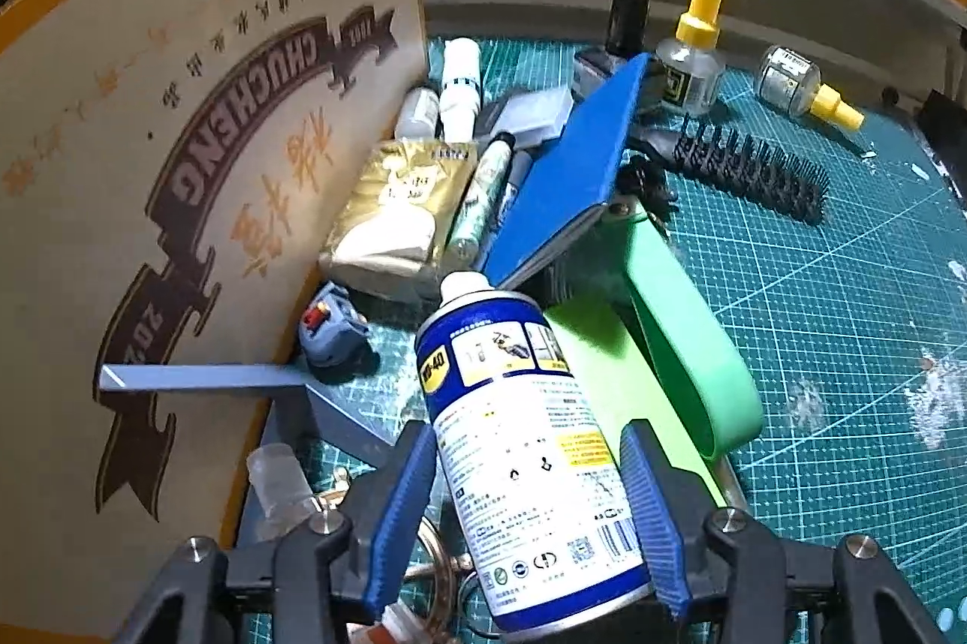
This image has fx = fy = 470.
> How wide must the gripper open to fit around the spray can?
around 41 millimeters
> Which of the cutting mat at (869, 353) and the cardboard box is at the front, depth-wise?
the cardboard box
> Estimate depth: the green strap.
around 128 millimeters
